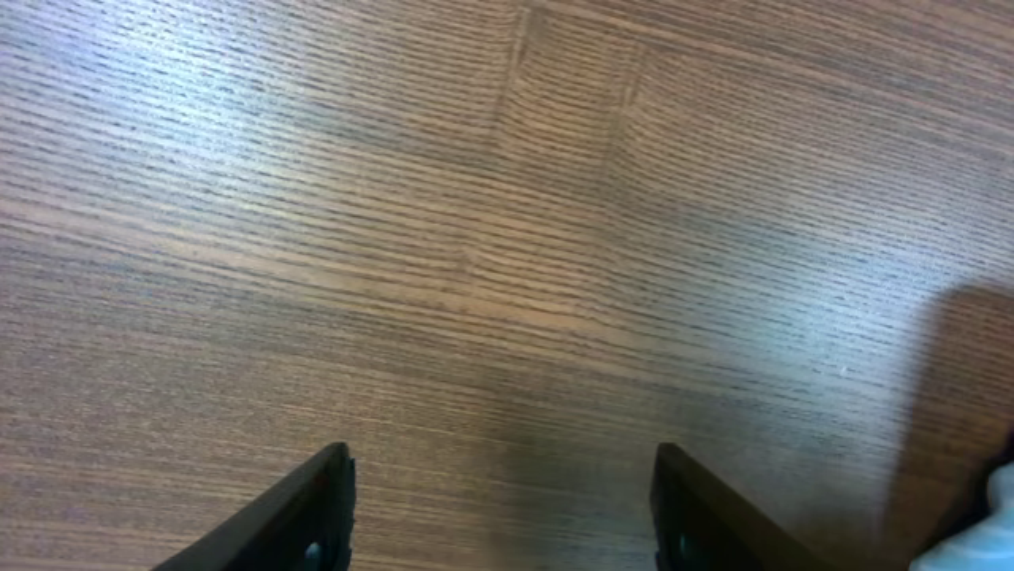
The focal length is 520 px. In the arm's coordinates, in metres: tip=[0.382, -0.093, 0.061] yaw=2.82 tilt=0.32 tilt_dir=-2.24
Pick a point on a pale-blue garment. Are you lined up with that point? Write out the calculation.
Pale-blue garment: at (973, 544)
Where the gripper would land: (481, 356)
Offset right in the picture: about 0.186 m
Offset up in the picture: about -0.077 m
Picture right, in the arm's axes = (cos(yaw), sin(yaw)) = (cos(2.82), sin(2.82)) = (-0.949, 0.316)
Picture up, in the arm's axes = (-sin(yaw), cos(yaw)) = (-0.316, -0.949)
Move = offset right * picture right + offset up * picture up = 0.186 * (-0.949, 0.316) + (-0.077) * (-0.316, -0.949) = (-0.152, 0.132) m
Target = tip + move = (0.382, -0.093) + (-0.152, 0.132) = (0.230, 0.039) m
Distance to move = sqrt((-0.152)^2 + 0.132^2) = 0.201 m
Lined up (within 0.02 m)? 0.201 >= 0.02, so no
